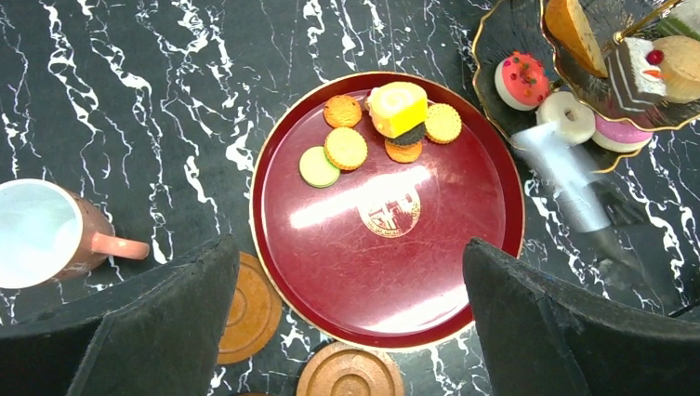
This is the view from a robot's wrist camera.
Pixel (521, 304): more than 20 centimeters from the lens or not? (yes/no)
no

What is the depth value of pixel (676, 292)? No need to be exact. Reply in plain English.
In this image, the depth of pixel (676, 292) is roughly 49 centimeters.

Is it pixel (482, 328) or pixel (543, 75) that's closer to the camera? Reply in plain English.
Checking pixel (482, 328) against pixel (543, 75), the one with less depth is pixel (482, 328).

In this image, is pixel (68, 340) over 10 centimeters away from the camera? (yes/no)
no

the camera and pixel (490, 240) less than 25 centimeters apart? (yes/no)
no

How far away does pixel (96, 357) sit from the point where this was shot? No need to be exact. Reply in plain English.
Pixel (96, 357) has a depth from the camera of 7 centimeters.

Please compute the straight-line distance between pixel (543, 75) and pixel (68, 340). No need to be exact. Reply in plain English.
A string stretched from pixel (543, 75) to pixel (68, 340) would measure 53 centimeters.

